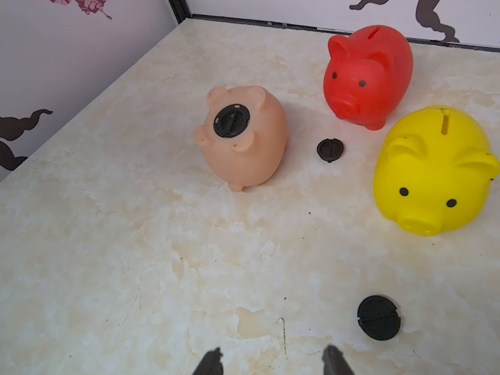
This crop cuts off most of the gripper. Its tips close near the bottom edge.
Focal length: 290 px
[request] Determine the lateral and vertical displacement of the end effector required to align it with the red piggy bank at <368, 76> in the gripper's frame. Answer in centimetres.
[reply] right by 10.9 cm and up by 6.2 cm
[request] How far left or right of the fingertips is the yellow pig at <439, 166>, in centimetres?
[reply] right by 13.6 cm
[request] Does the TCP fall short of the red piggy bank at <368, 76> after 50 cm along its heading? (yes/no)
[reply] no
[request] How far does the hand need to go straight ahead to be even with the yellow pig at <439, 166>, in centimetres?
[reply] 16.0 cm
